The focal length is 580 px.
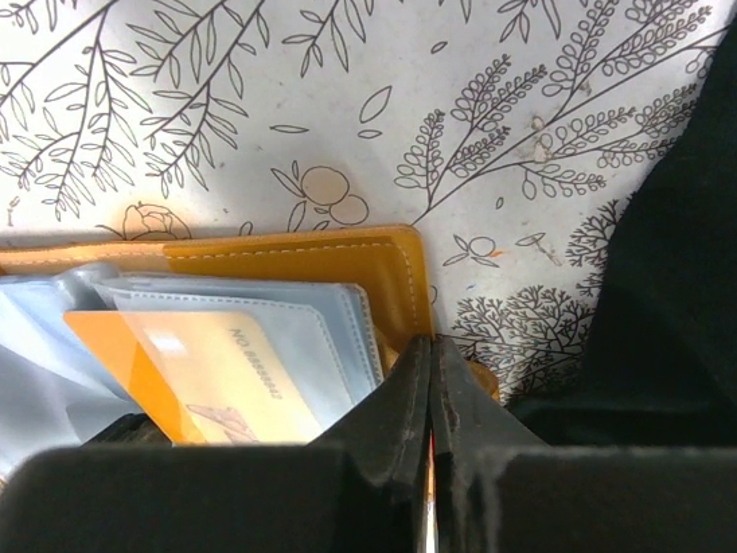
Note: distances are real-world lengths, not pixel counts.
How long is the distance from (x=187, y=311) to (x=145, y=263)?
0.017 m

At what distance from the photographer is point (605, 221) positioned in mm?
119

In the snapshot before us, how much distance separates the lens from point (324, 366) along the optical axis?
0.135 meters

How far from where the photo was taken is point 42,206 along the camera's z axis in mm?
139

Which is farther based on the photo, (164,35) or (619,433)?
(619,433)

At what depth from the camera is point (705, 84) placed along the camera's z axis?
0.096 m

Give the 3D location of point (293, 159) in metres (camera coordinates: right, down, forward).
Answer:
(-0.015, -0.024, 0.121)

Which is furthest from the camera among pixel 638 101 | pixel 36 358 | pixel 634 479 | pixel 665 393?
pixel 36 358

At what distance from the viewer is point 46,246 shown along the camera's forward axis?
0.483ft

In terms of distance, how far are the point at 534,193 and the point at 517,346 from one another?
0.048m

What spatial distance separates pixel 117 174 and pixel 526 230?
0.088 metres

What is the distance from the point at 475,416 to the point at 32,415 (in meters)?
0.145

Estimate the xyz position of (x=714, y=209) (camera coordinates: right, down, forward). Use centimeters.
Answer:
(6.6, -1.3, 10.5)

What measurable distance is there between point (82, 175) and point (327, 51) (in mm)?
63

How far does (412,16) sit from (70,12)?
0.198 feet

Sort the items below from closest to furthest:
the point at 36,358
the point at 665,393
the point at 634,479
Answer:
1. the point at 634,479
2. the point at 665,393
3. the point at 36,358

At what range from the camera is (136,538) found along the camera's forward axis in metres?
0.032

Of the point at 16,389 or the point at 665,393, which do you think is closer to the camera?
the point at 665,393

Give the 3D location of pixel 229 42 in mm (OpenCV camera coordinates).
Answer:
(-24, -42, 107)

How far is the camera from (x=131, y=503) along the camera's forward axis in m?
0.034

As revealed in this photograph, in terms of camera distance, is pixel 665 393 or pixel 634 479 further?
pixel 665 393

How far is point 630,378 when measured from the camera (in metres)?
0.129

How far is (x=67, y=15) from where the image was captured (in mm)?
108
